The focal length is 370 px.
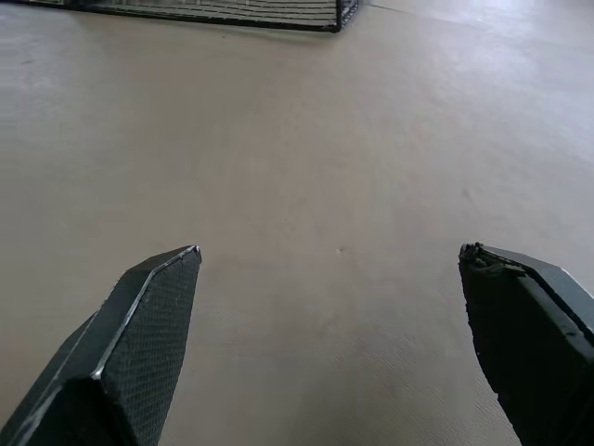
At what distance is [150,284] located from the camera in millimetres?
71

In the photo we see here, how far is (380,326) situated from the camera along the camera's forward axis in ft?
0.336

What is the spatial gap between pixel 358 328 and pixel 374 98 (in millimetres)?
126

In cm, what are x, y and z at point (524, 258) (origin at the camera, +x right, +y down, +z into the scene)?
(4.9, 0.8, 7.7)

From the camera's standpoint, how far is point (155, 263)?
8.0 centimetres

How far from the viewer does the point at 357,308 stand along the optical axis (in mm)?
110

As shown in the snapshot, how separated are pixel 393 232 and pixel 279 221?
41mm

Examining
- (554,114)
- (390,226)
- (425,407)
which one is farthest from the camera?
(554,114)

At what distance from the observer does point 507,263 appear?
0.256 feet

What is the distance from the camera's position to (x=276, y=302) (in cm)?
11.1

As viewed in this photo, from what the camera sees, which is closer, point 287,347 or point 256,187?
point 287,347

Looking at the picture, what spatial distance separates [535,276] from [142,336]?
7.5cm

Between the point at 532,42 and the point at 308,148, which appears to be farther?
the point at 532,42

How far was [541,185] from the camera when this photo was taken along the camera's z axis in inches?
5.60

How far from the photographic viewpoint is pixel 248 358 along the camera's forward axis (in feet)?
0.323

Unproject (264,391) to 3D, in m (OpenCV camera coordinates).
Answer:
(-0.007, 0.042, 0.092)

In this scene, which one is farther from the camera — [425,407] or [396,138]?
[396,138]

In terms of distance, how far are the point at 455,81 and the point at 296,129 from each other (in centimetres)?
9.5

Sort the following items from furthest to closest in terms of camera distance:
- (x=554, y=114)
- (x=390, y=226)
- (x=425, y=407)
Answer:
(x=554, y=114), (x=390, y=226), (x=425, y=407)

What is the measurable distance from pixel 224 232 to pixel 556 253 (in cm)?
11.1

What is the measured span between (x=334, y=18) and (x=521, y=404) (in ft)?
0.849

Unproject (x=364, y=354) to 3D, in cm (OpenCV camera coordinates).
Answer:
(1.9, 3.5, 9.7)

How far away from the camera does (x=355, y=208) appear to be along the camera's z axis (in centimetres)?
13.8
